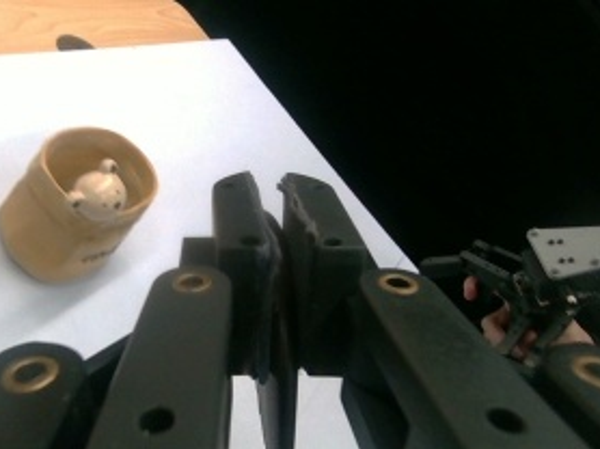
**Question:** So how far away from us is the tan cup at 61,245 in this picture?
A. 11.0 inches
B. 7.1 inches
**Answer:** A.

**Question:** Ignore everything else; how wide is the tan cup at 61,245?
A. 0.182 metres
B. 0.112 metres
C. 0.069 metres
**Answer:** C.

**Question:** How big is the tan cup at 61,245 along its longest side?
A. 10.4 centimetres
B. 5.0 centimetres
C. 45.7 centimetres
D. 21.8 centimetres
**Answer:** A.

